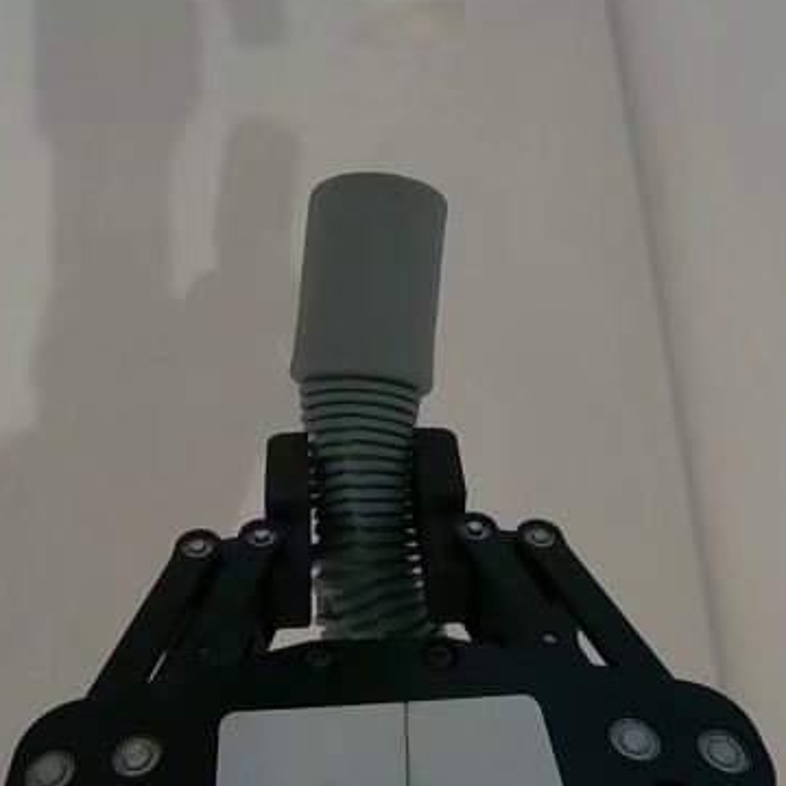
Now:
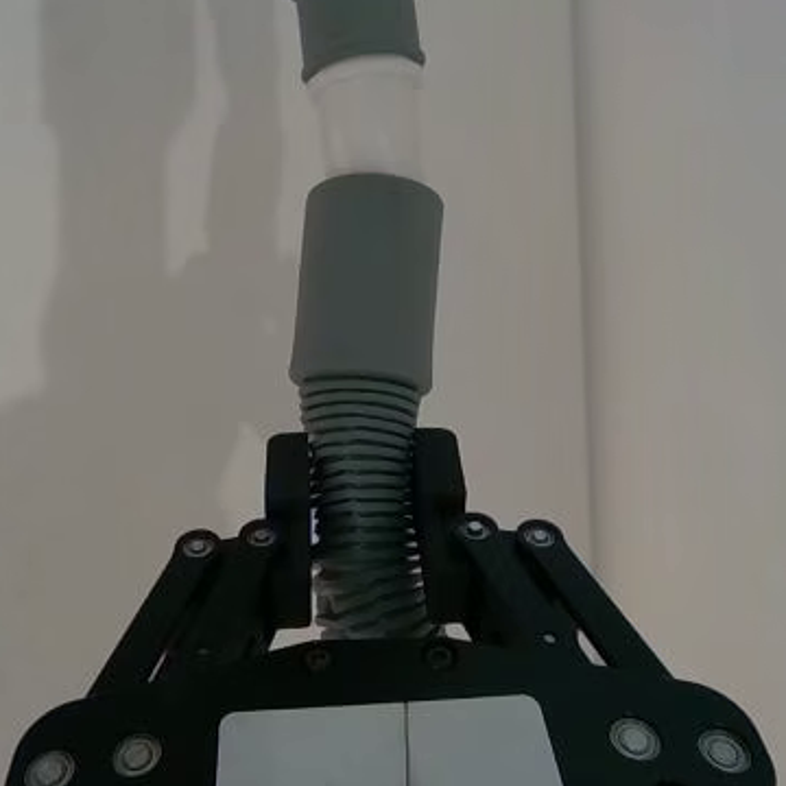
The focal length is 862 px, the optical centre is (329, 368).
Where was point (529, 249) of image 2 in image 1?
[567, 90]
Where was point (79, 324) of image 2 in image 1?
[95, 232]
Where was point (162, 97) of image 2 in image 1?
out of view
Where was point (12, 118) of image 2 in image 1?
out of view
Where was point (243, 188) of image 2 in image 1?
[246, 61]
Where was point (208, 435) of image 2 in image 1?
[253, 335]
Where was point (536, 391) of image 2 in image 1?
[597, 244]
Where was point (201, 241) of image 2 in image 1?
[211, 124]
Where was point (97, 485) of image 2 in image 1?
[144, 404]
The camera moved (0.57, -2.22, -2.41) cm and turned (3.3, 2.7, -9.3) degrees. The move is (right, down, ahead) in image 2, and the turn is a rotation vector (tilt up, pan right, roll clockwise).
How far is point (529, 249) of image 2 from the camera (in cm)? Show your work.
In image 1: (567, 90)
Lens distortion: small
Without the rotation = (567, 90) rotated by (-3.3, -2.7, 9.3) degrees = (557, 184)
Disparity in y = 184 - 249 = -65 px
Pixels from centre = 184 - 368 = -184 px
Depth = (focal length * move down - pixels from centre * move ahead) / disparity = (862 * (-2.22) - (-184) * (-2.41)) / (-65) = (-1913.64 - 443.44) / (-65) = -2357.08 / (-65) = 36.3 cm
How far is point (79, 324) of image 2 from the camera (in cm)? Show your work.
In image 1: (95, 232)
Lens distortion: small
Without the rotation = (95, 232) rotated by (-3.3, -2.7, 9.3) degrees = (75, 241)
Disparity in y = 241 - 324 = -83 px
Pixels from centre = 241 - 368 = -127 px
Depth = (focal length * move down - pixels from centre * move ahead) / disparity = (862 * (-2.22) - (-127) * (-2.41)) / (-83) = (-1913.64 - 306.07) / (-83) = -2219.71 / (-83) = 26.7 cm
